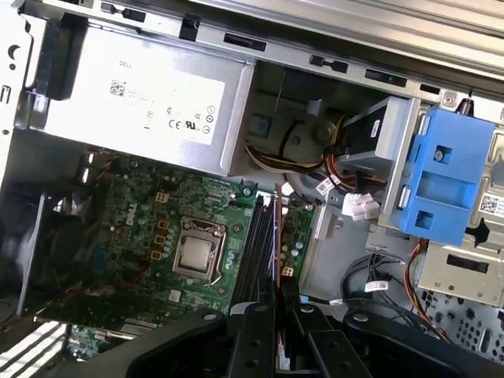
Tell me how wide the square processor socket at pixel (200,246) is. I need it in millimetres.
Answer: Looks like 51 millimetres.
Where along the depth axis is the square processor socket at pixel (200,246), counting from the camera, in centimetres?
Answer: 35.4 centimetres from the camera.
